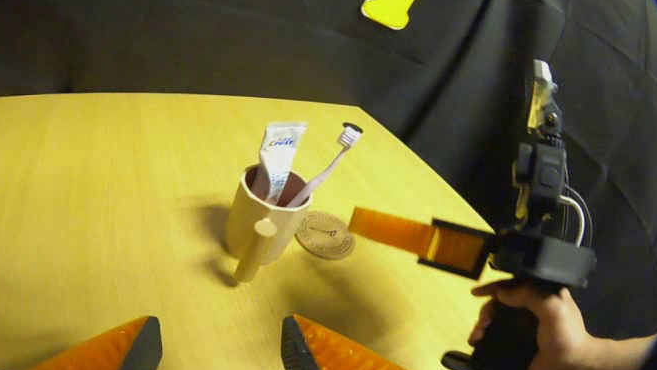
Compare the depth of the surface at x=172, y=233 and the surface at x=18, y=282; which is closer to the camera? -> the surface at x=18, y=282
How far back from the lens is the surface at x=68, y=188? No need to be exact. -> 0.30 meters
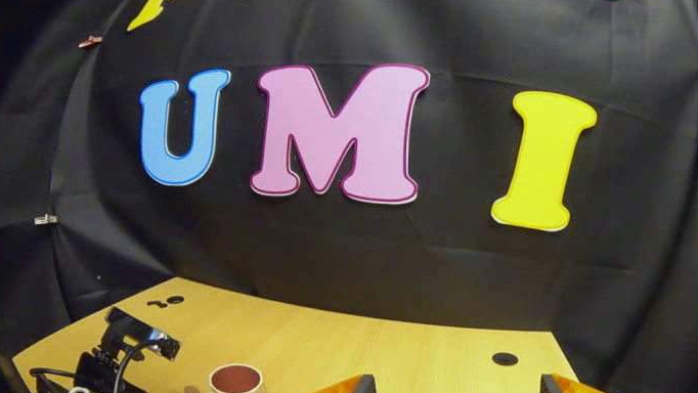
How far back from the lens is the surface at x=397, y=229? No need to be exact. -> 0.68 meters
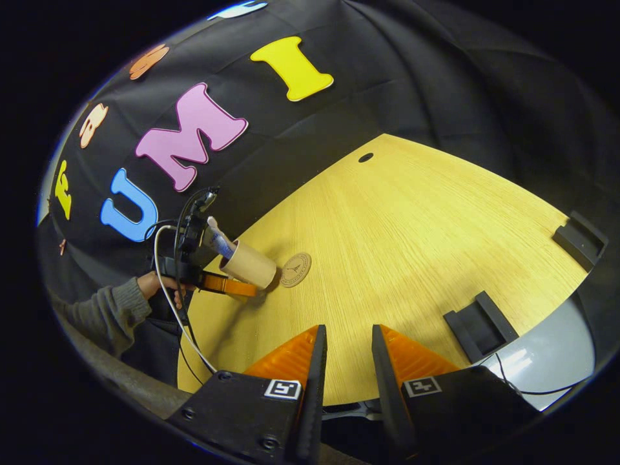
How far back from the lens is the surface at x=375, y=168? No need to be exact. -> 0.51 meters
